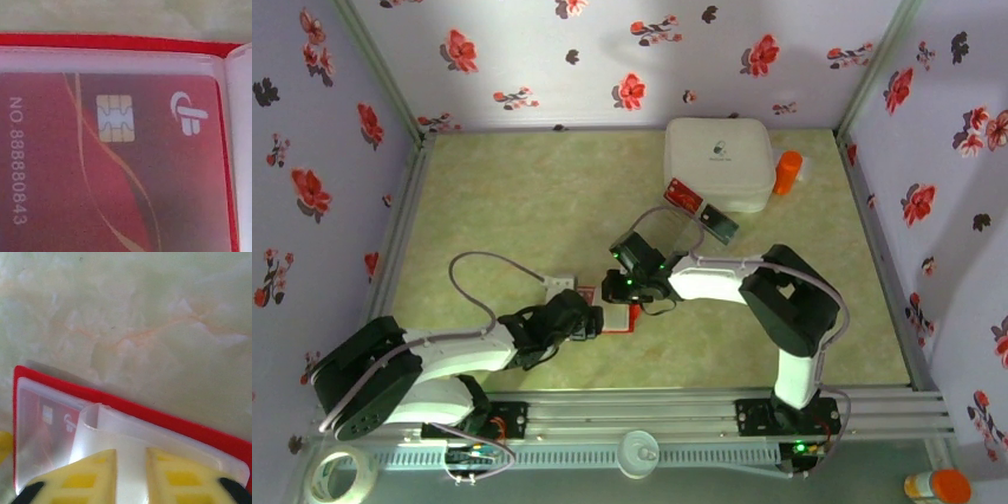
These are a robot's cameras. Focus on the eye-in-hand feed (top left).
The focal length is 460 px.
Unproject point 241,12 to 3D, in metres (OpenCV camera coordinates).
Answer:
(0.033, -0.032, 0.133)

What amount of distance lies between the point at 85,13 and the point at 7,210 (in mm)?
56

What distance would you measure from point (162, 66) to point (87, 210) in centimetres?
3.9

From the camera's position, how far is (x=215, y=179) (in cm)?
10.7

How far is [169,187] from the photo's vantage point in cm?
10.4

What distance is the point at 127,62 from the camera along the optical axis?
109 millimetres

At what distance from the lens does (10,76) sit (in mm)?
100

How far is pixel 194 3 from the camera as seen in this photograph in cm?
13.0

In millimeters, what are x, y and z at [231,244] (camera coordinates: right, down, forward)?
(24, 27, 105)

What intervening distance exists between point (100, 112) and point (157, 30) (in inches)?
1.33

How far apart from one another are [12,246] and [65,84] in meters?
0.037

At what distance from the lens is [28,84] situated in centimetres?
10.1

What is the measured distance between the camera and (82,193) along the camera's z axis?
0.321ft

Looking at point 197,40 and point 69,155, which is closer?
point 69,155

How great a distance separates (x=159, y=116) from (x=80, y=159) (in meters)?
0.021

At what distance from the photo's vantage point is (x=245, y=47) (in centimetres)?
12.3

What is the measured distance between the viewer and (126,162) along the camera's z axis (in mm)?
102

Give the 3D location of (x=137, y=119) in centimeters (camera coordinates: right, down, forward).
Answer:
(0.3, -0.2, 10.6)

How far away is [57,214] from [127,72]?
3.7cm
